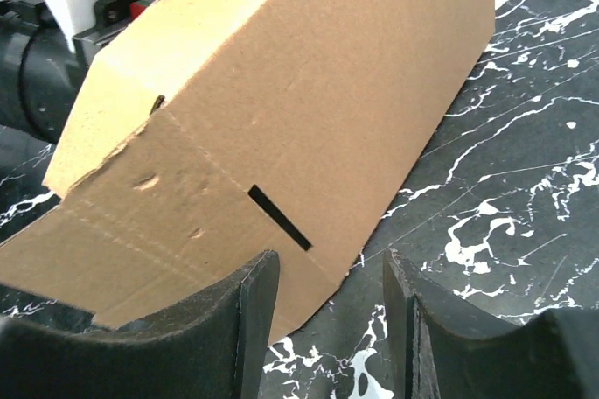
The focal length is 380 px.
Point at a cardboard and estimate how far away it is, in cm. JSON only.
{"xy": [304, 86], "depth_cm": 13.2}
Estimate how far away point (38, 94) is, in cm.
14.9
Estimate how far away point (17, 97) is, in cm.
15.0
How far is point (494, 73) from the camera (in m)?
0.247
